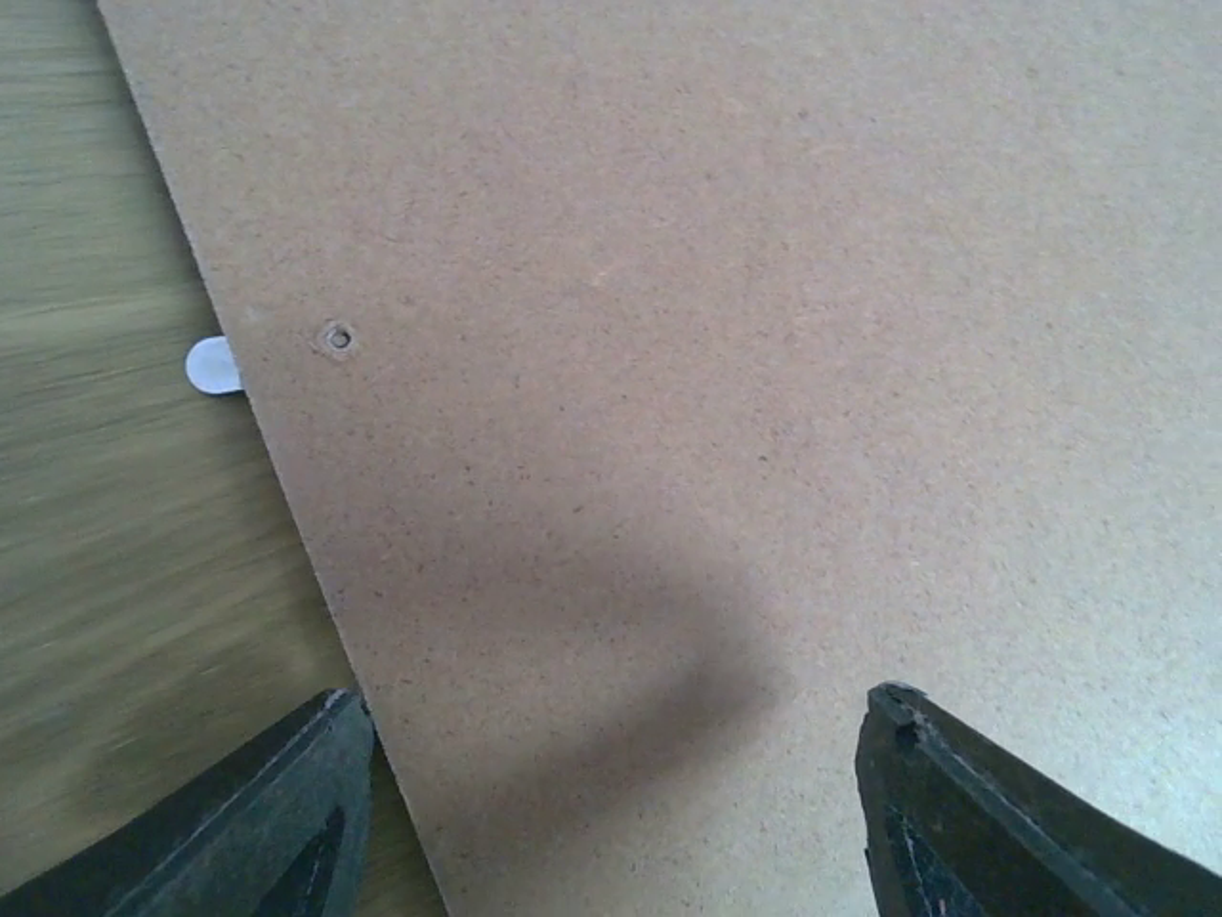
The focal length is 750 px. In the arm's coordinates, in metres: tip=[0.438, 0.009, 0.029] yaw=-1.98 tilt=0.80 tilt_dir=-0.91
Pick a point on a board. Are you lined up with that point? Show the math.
Board: at (762, 344)
Going straight down, the gripper lands at: (578, 727)
Gap right in the picture ≈ 0.036 m
Gap up in the picture ≈ 0.063 m
Picture right, in the arm's axes = (cos(yaw), sin(yaw)) = (cos(-1.98), sin(-1.98)) = (-0.398, -0.917)
Picture up, in the arm's axes = (-sin(yaw), cos(yaw)) = (0.917, -0.398)
Move = gap right · picture right + gap up · picture up = 0.036 · (-0.398, -0.917) + 0.063 · (0.917, -0.398) = (0.043, -0.058) m
Target = tip + move = (0.438, 0.009) + (0.043, -0.058) = (0.481, -0.049) m
Distance to move = √(0.043² + (-0.058)²) = 0.072 m
Lined up (within 0.02 m)? 0.072 ≥ 0.02, so no
